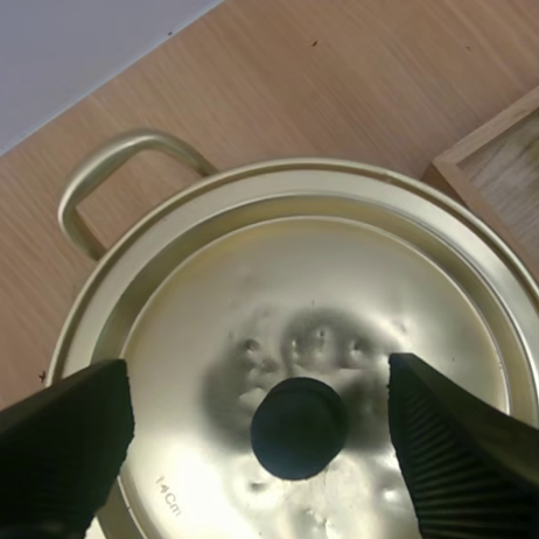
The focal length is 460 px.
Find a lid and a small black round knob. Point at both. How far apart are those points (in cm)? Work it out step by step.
Lid: at (286, 268), depth ≈ 15.6 cm
Small black round knob: at (299, 422), depth ≈ 12.0 cm
Gap across the image ≈ 4.2 cm
Depth gap = 15.6 - 12.0 = 3.6 cm
Total distance = √(gap across the image² + depth gap²) = √(4.2² + 3.6²) = 5.5 cm
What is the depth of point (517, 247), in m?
0.21
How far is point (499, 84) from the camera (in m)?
0.24
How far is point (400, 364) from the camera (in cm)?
11.2
